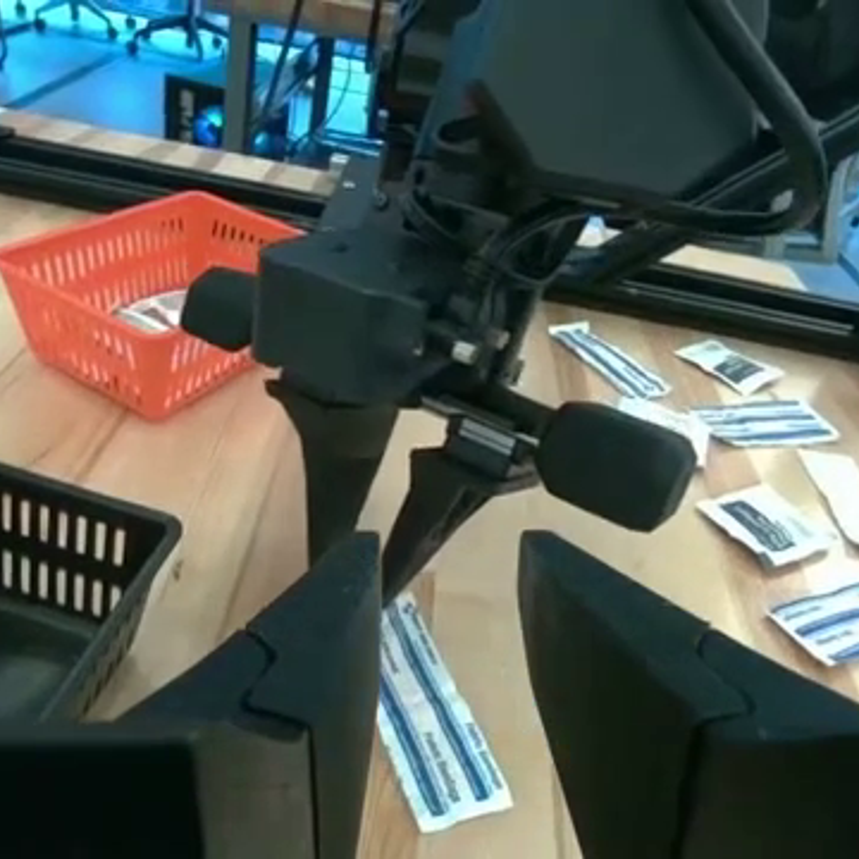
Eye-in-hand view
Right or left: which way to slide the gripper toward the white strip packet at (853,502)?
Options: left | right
right

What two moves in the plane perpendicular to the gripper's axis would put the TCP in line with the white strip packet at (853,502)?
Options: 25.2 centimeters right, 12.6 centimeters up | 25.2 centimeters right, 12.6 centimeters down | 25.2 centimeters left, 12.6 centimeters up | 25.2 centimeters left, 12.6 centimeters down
25.2 centimeters right, 12.6 centimeters down

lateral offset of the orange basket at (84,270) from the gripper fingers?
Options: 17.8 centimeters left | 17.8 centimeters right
17.8 centimeters left

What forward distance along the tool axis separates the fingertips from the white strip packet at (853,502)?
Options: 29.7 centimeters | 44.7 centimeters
29.7 centimeters

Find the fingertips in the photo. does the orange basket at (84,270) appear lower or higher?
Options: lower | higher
higher

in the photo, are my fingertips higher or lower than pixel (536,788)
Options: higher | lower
higher

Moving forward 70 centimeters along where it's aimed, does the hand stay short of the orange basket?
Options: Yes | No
No

